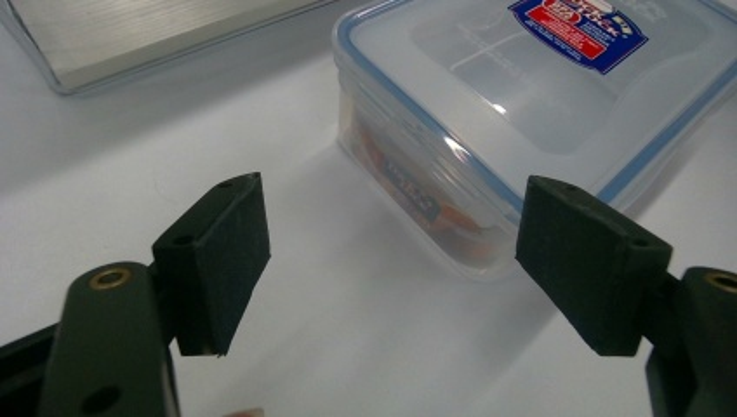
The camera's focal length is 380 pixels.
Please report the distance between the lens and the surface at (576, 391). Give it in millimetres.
156 millimetres

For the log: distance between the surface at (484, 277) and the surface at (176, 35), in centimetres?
21 centimetres

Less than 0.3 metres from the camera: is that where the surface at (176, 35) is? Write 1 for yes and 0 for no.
1

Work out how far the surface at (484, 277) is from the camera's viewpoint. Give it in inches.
7 inches

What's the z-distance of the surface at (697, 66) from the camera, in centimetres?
17 centimetres

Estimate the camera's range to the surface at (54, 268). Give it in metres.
0.15 metres

